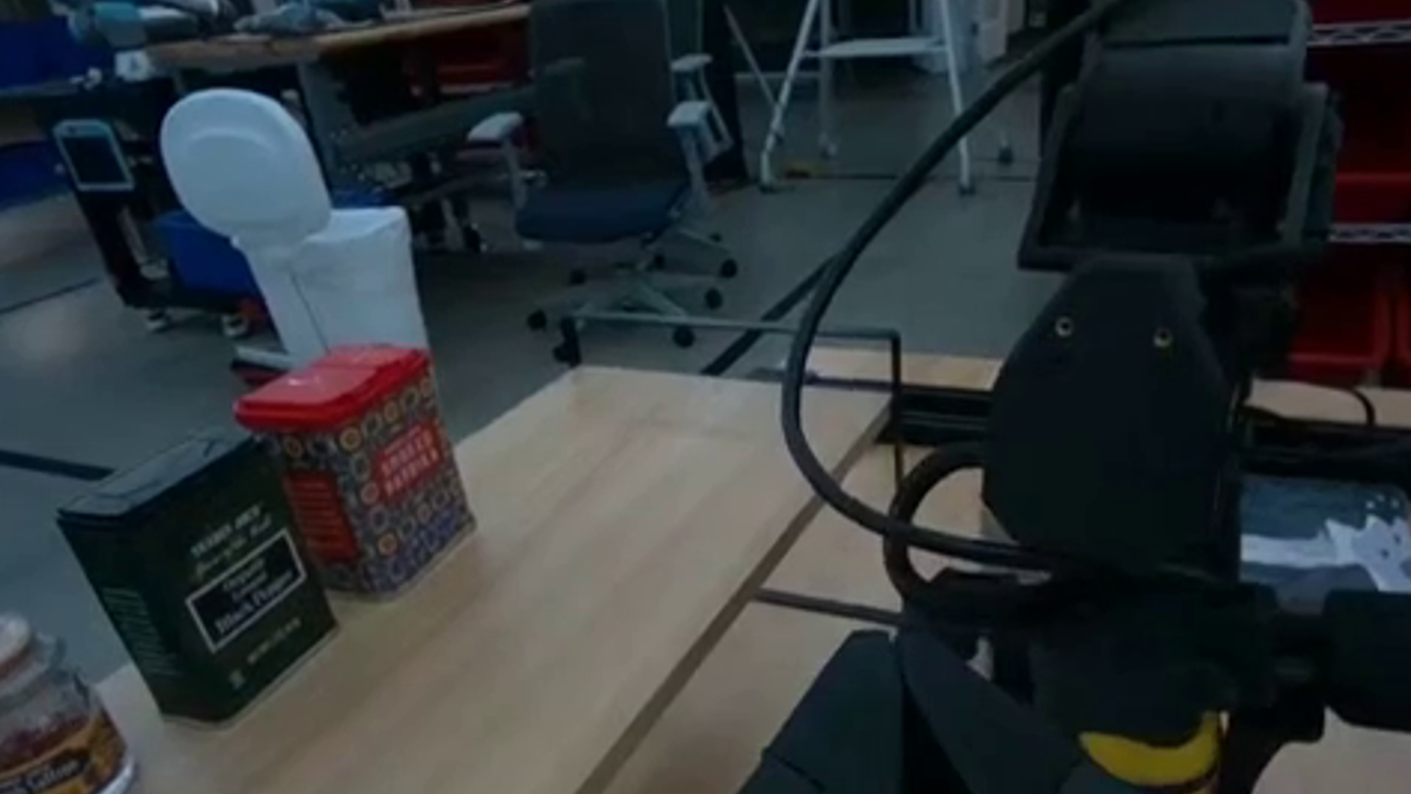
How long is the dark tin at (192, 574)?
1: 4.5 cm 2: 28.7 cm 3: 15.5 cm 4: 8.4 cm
4
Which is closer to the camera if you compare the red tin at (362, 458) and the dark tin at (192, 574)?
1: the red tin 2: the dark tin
2
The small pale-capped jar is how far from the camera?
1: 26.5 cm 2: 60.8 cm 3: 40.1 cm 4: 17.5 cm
1
